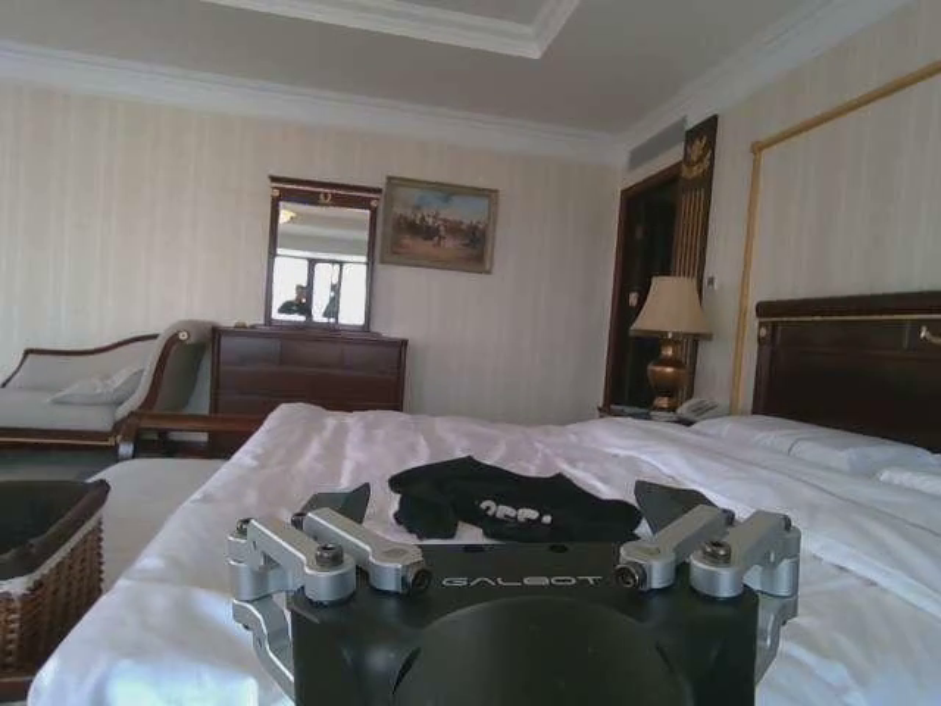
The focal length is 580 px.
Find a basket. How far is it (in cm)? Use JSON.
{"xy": [47, 559], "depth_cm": 66.7}
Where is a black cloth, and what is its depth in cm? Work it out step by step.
Location: (518, 508)
Edge pixels: (400, 495), (627, 504)
Apparent span = √((627 − 400)² + (504 − 495)²) = 227 px
Real span ≈ 38.7 cm
Distance = focal length × real span / apparent span = 580 × 38.7 / 227 = 98.9 cm
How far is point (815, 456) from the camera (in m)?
1.80
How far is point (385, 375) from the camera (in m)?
3.54
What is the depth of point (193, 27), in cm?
302.6
